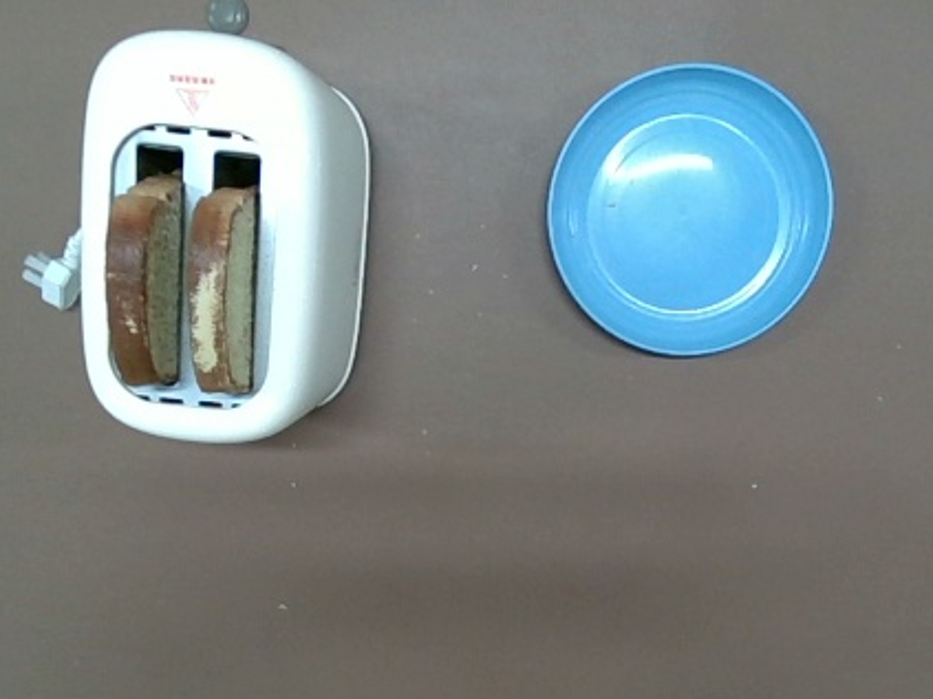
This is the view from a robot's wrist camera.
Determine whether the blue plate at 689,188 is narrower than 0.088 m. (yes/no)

No.

